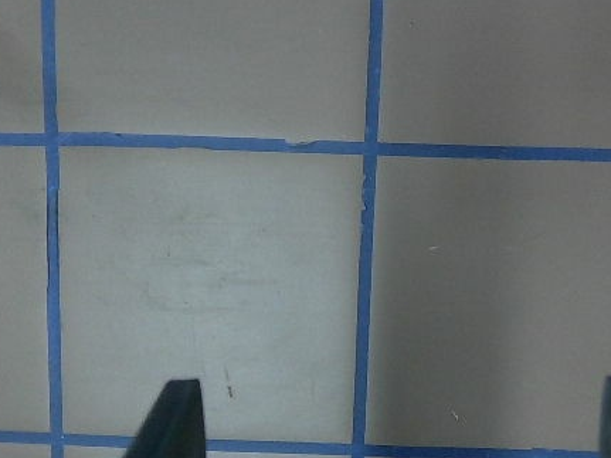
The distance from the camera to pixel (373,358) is 51.3 centimeters.
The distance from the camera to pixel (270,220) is 50.6 centimeters.
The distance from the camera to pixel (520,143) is 48.3 centimeters.
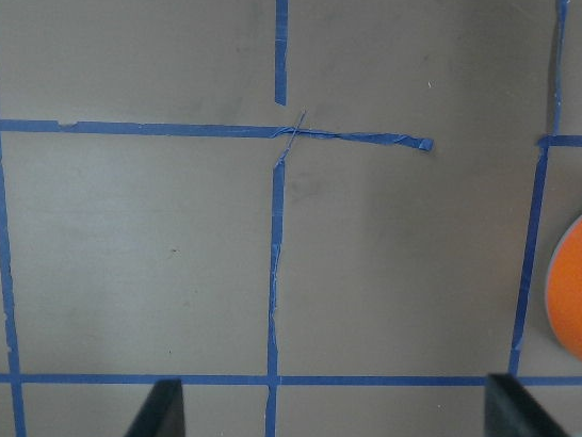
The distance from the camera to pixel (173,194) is 43.6 centimeters.
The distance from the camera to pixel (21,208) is 43.5 centimeters.
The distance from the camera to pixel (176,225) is 44.2 centimeters.
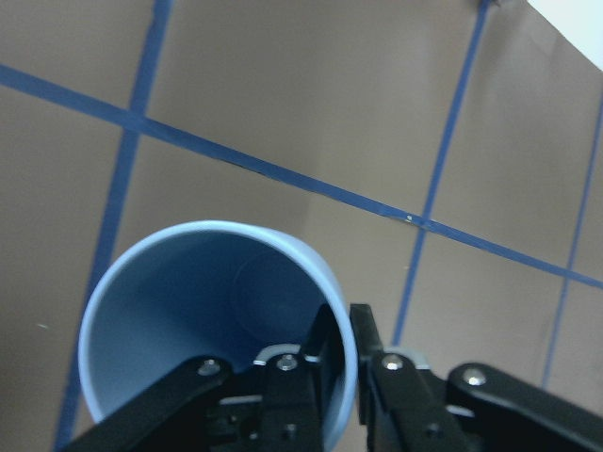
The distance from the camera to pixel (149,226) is 26.3 centimeters.
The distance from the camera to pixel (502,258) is 43.6 centimeters.
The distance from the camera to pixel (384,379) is 10.6 centimeters.
